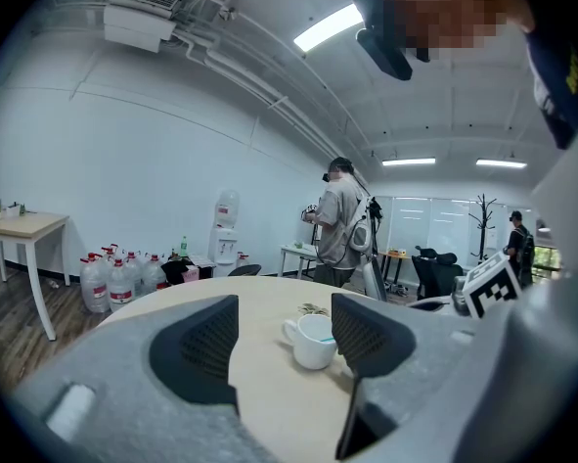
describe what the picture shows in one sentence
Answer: A wide-angle view past two dark gripper jaws shows a round table with a mug on it, in a bright room with large water bottles along the wall and people in the background.
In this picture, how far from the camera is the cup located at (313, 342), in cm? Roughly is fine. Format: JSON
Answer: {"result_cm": 24}
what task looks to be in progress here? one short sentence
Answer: A gripper appears to be reaching for an item on a round table.
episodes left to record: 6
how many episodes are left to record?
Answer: 6 episodes left
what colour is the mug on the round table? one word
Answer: White
